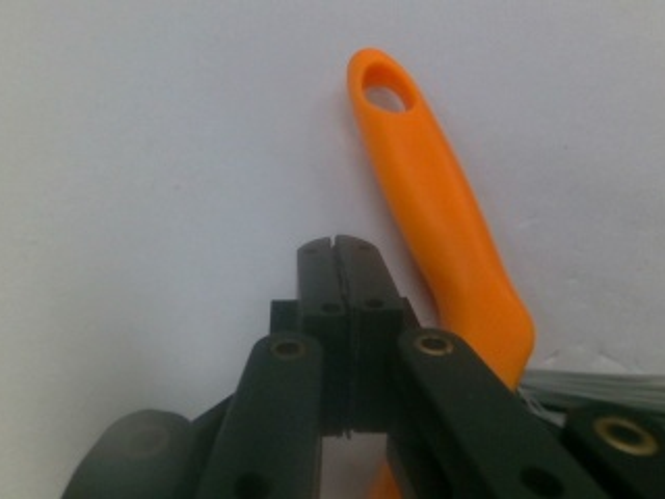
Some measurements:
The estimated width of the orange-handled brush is 1.9 centimeters.
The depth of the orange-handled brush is 10.2 centimeters.
